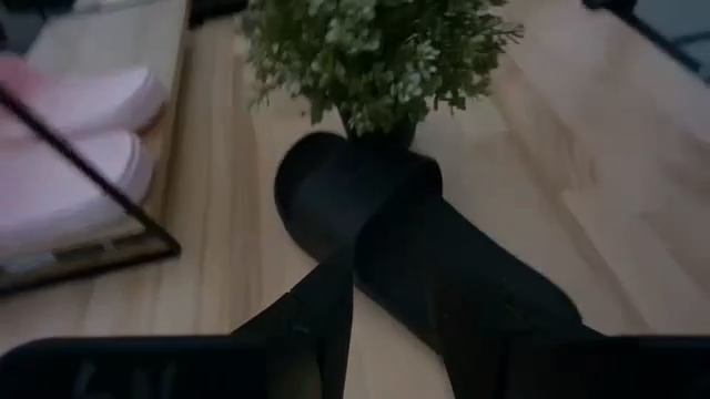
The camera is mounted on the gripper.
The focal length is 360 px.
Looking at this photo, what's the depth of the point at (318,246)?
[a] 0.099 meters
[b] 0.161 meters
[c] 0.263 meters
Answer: c
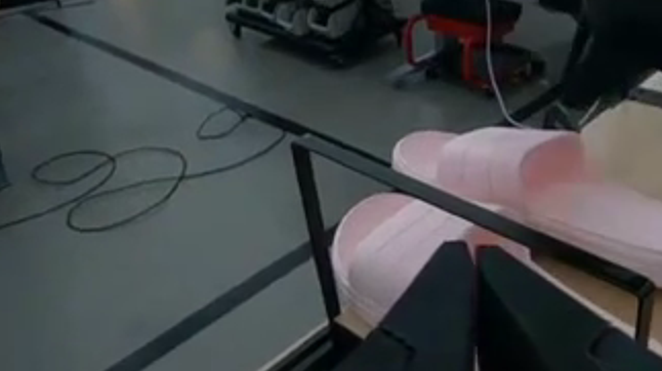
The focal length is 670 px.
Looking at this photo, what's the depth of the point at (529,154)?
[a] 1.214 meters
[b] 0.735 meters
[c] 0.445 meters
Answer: c
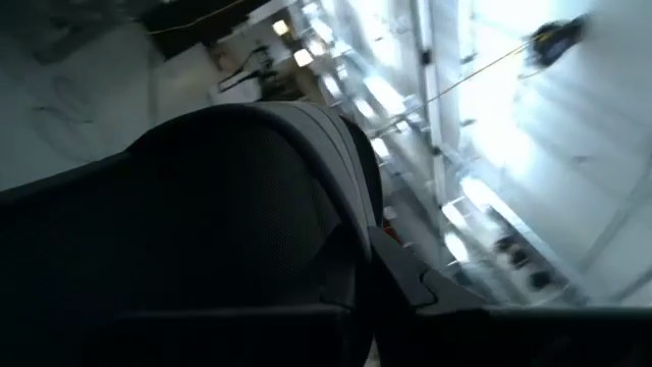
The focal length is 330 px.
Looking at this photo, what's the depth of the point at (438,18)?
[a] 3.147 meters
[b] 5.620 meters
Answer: a
